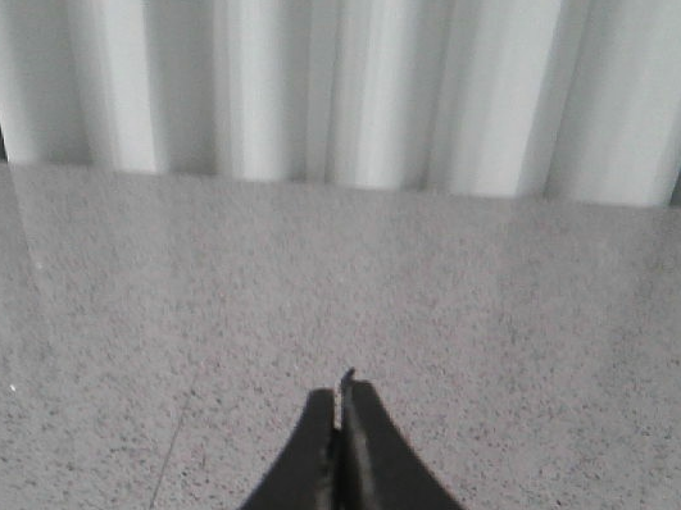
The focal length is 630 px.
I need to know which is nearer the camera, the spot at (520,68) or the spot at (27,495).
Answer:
the spot at (27,495)
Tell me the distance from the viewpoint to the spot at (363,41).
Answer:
approximately 63.5 cm
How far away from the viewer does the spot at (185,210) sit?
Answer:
approximately 61.7 cm
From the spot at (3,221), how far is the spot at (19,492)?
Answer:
approximately 32.2 cm
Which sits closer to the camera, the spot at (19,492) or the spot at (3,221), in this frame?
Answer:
the spot at (19,492)
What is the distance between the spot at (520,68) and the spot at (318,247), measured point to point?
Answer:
approximately 27.8 cm
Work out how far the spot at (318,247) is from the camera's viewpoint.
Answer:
approximately 56.9 cm
